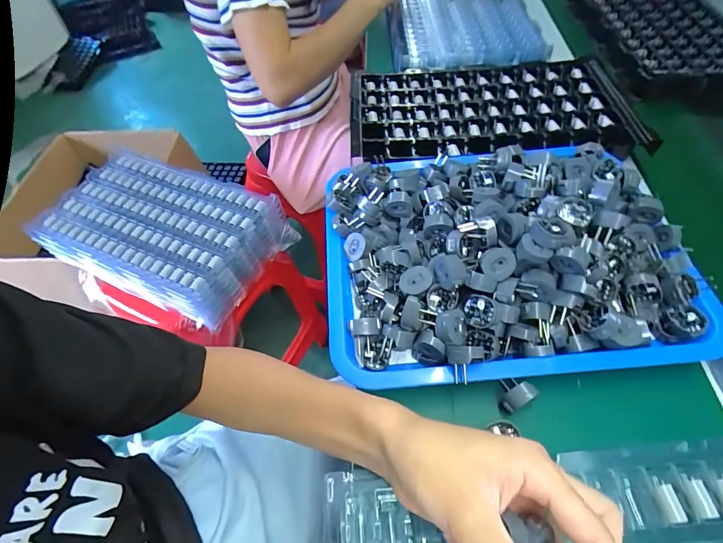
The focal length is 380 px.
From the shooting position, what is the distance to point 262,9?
0.544 meters

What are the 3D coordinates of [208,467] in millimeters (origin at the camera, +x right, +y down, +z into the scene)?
(-163, 209, 409)

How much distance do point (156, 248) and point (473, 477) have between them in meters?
0.597

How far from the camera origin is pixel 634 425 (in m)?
0.323

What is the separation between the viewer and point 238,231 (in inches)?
25.28

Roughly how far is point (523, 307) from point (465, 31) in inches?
30.93

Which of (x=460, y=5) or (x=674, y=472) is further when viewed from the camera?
(x=460, y=5)

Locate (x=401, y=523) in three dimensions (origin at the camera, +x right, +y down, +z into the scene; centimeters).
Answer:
(2.8, 17.7, 26.9)

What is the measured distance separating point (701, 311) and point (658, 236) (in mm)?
72

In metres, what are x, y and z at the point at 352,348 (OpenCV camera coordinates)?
(-0.008, 0.067, 0.338)

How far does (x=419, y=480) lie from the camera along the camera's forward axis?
0.666 ft

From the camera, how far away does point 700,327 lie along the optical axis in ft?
1.043

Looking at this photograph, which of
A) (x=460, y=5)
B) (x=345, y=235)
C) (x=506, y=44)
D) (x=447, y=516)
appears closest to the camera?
(x=447, y=516)

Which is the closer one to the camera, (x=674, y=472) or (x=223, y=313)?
(x=674, y=472)

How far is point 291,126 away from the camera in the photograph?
798 mm

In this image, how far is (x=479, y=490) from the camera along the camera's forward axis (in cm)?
19.4

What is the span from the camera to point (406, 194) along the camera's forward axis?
1.320 ft

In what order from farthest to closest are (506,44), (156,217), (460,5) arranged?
(460,5) → (156,217) → (506,44)

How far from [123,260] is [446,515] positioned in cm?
61.7

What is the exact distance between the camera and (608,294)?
1.075ft

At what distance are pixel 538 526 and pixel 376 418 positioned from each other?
0.102 metres

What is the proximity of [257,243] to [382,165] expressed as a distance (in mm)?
332

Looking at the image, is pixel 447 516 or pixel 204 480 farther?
pixel 204 480
